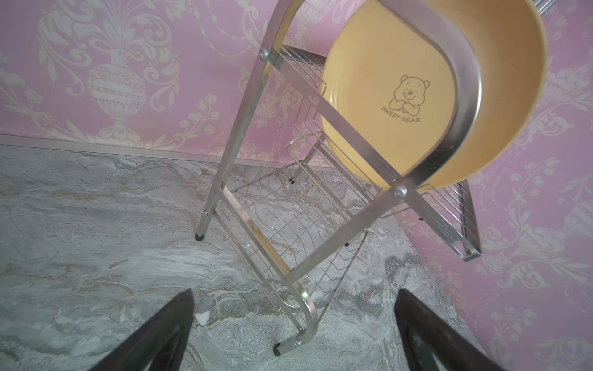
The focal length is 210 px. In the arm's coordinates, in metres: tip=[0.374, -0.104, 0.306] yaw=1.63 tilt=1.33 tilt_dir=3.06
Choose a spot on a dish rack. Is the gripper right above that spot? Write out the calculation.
Dish rack: pixel (237, 135)
Spot straight below the gripper: below the picture
Gap right in the picture ≈ -0.042 m
Gap up in the picture ≈ 0.181 m
Picture right, in the arm's axes = (cos(yaw), sin(yaw)) = (cos(1.63), sin(1.63)) = (-0.059, 0.998)
Picture up, in the arm's axes = (-sin(yaw), cos(yaw)) = (-0.998, -0.059)
Move = gap right * picture right + gap up * picture up = -0.042 * (-0.059, 0.998) + 0.181 * (-0.998, -0.059) = (-0.178, -0.053) m
Target = tip + move = (0.374, -0.104) + (-0.178, -0.053) = (0.196, -0.157) m
Distance to move = sqrt((-0.178)^2 + (-0.053)^2) = 0.186 m
Lined up (within 0.02 m)? 0.186 >= 0.02, so no
